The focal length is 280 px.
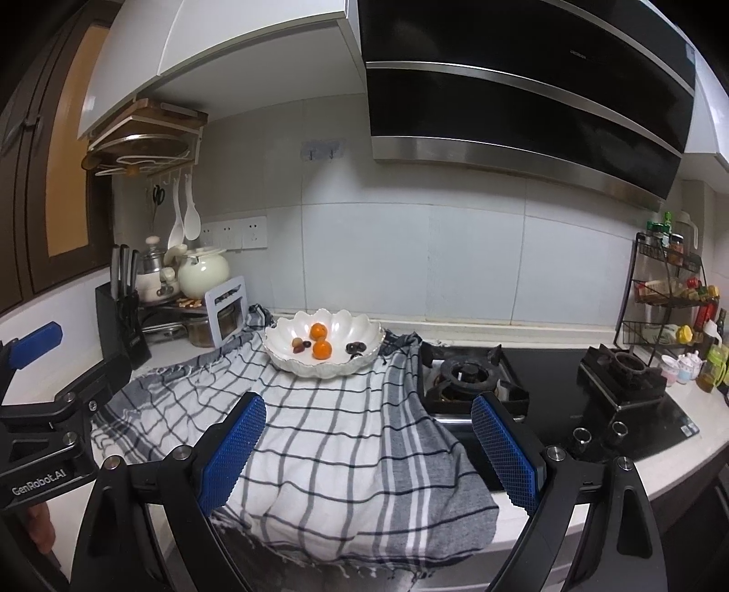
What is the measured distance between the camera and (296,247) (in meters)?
0.732

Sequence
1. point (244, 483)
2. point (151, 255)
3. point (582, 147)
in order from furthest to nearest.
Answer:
point (151, 255)
point (582, 147)
point (244, 483)

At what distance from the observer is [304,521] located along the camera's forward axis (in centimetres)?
26.8

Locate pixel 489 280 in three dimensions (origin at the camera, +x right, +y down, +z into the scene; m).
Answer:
(0.320, -0.088, 0.696)

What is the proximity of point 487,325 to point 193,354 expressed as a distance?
81.0 centimetres

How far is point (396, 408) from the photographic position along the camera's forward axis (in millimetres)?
473

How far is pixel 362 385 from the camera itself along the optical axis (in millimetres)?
553

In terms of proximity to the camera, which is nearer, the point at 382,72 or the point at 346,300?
the point at 382,72

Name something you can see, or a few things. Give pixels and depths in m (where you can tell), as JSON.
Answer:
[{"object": "gas hob", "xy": [469, 374], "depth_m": 0.502}, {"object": "white scalloped bowl", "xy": [360, 364], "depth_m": 0.553}, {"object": "spice rack", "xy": [670, 296]}, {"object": "checked cloth", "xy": [319, 446], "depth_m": 0.397}]

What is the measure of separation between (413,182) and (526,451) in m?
0.673

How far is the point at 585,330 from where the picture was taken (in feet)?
2.225

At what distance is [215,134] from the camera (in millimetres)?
626

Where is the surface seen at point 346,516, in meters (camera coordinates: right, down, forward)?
(-0.028, 0.250, 0.280)

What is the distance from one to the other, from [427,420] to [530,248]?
53.5 cm

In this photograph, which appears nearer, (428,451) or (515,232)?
(428,451)

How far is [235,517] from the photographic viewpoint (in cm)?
26.0

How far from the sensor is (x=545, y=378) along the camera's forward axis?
545 millimetres

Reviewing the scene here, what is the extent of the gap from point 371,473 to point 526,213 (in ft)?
2.257
